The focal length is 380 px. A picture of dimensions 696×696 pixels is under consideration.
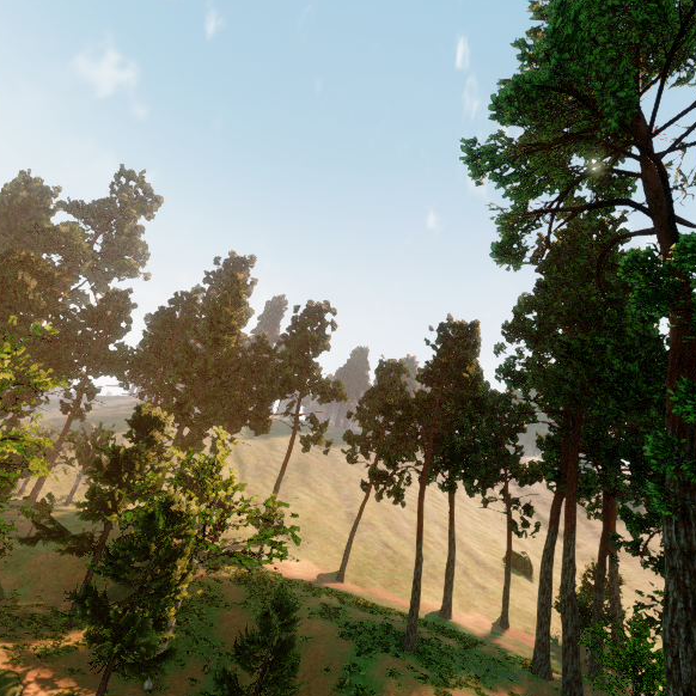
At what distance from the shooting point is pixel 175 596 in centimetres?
1582

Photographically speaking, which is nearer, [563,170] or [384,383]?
[563,170]

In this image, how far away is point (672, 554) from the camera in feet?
48.2

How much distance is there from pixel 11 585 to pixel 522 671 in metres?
36.2

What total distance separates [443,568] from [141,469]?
131 feet

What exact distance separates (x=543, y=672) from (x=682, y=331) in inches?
938

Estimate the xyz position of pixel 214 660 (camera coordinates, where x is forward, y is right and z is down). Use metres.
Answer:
(21.83, -7.49, 17.50)

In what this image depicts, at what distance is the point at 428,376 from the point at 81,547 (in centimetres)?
2780

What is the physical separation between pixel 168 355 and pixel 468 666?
1793 inches

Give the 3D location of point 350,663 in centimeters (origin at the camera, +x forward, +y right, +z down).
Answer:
(2132, 15, 1720)

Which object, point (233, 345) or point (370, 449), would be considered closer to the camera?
point (370, 449)

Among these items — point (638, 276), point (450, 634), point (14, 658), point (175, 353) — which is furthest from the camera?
point (175, 353)

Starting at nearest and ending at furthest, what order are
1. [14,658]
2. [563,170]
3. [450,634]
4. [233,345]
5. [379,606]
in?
[14,658] → [563,170] → [450,634] → [379,606] → [233,345]

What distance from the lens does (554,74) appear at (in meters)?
18.3

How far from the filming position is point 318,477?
73.9m

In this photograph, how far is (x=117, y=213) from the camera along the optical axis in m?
71.8

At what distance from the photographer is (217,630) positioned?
2363 cm

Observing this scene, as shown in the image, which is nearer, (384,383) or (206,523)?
(206,523)

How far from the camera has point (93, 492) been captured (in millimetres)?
27263

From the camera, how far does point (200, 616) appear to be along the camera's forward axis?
961 inches

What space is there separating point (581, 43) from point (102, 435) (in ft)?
189

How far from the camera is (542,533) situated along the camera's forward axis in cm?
7809

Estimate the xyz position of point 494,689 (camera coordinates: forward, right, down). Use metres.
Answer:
(22.73, 8.49, 19.81)
